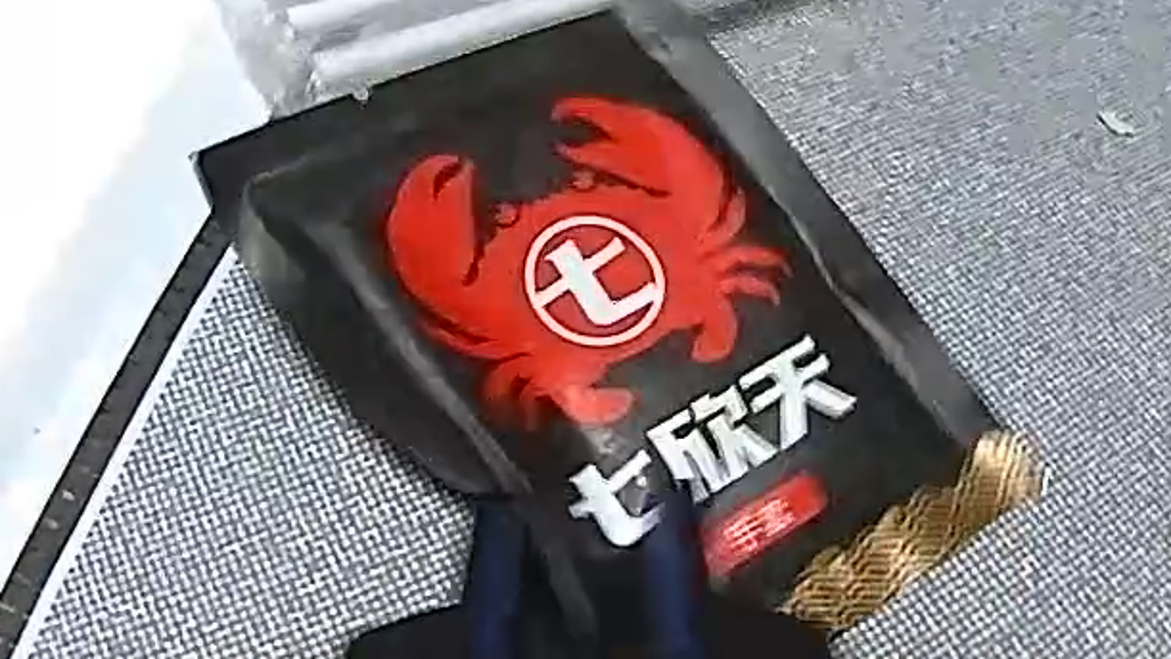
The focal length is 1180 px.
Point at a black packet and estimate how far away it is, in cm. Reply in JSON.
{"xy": [554, 257], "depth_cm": 14.0}
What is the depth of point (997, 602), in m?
0.128
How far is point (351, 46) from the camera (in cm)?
17.5
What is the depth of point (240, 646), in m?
0.123
